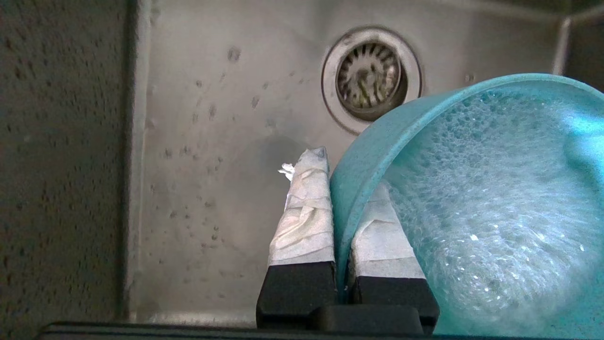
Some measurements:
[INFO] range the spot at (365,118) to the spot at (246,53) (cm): 14
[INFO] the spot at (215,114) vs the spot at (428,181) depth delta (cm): 16
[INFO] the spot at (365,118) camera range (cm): 34
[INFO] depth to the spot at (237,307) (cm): 33
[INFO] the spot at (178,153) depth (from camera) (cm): 30
